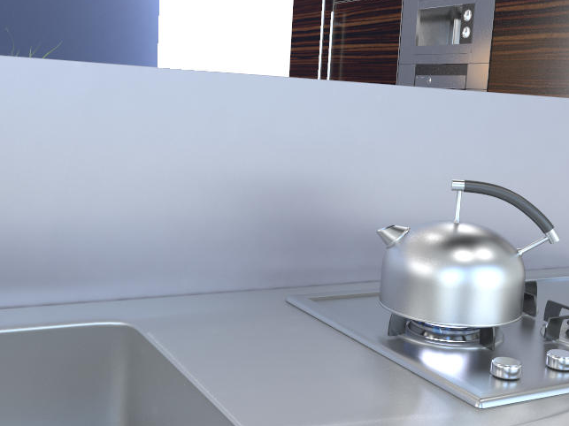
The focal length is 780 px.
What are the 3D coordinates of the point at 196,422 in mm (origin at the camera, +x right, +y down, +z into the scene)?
(-108, 257, 971)

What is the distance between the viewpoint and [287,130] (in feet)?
4.69

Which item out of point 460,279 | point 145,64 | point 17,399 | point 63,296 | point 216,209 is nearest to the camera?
point 460,279

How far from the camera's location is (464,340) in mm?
1166

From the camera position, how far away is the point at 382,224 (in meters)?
1.56

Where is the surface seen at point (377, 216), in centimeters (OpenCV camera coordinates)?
(18, 1, 155)

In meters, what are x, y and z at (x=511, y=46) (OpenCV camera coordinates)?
(1.09, -0.80, 3.73)

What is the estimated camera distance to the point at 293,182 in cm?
145

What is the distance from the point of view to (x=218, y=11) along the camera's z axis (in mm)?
7173

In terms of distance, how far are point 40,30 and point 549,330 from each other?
22.6 ft

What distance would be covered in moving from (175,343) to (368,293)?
0.43 metres

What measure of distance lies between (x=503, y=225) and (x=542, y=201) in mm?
123

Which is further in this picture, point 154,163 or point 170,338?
point 154,163

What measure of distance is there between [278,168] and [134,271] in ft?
1.04

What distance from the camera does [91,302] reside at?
131 centimetres

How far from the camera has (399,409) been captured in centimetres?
92

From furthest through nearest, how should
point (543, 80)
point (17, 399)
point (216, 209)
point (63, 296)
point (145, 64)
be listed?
point (145, 64) > point (543, 80) > point (216, 209) > point (63, 296) > point (17, 399)

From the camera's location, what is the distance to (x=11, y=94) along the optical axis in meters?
1.21

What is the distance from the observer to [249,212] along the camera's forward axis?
1.42 meters

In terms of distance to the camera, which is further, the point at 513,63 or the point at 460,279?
the point at 513,63

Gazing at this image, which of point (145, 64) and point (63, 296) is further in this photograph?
point (145, 64)

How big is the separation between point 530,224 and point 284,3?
458cm

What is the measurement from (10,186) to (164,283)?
11.9 inches
